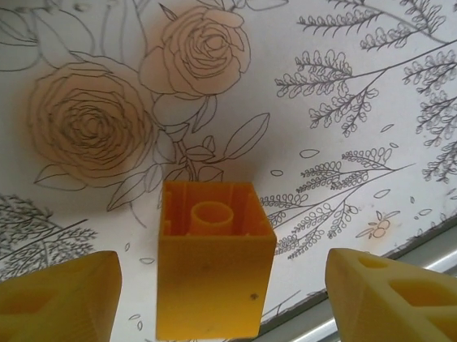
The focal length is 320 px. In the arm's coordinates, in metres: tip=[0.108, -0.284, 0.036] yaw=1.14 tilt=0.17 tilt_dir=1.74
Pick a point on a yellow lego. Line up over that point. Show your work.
Yellow lego: pixel (217, 240)
Spot straight below the gripper: (223, 263)
Error right in the image ≈ -0.003 m
Error up in the image ≈ 0.013 m
Image right, in the arm's axes = (cos(yaw), sin(yaw)) = (cos(1.14), sin(1.14)) = (0.418, 0.909)
Image up, in the arm's axes = (-sin(yaw), cos(yaw)) = (-0.909, 0.418)
Move = error right · image right + error up · image up = -0.003 · (0.418, 0.909) + 0.013 · (-0.909, 0.418) = (-0.013, 0.003) m
New position = tip + move = (0.108, -0.284) + (-0.013, 0.003) = (0.095, -0.281) m
Length of the move = √((-0.013)² + 0.003²) = 0.013 m
Lined up already (within 0.02 m)? 0.013 < 0.02, so yes
